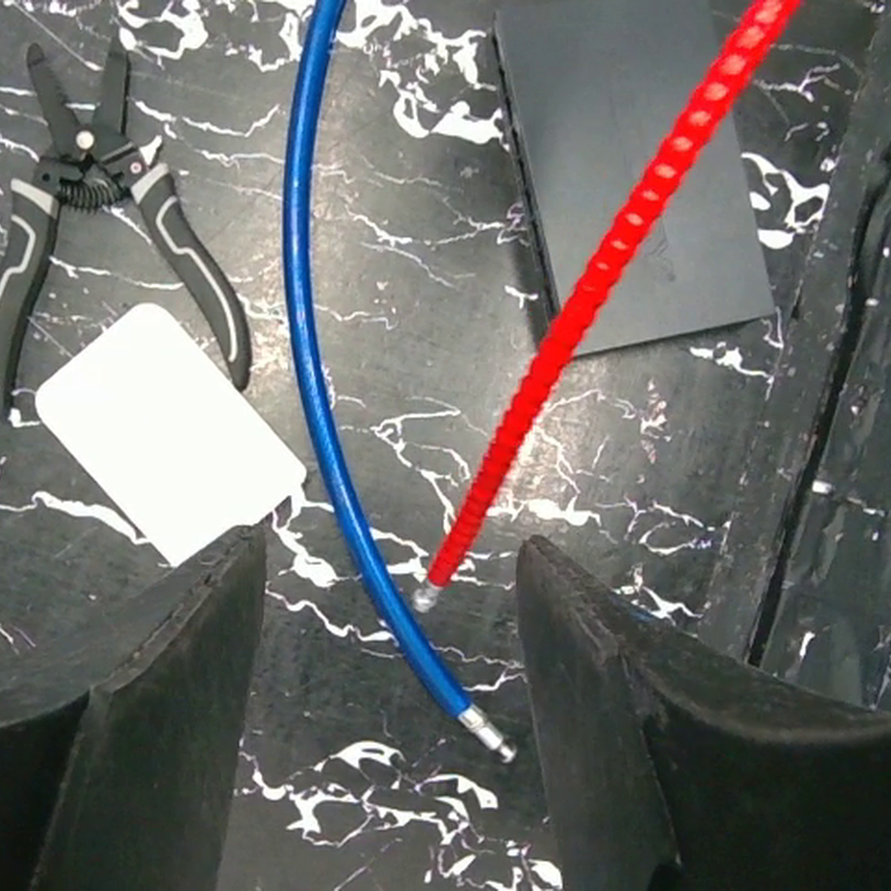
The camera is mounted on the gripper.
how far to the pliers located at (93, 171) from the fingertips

29.0 cm

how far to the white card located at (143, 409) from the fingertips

22.1 cm

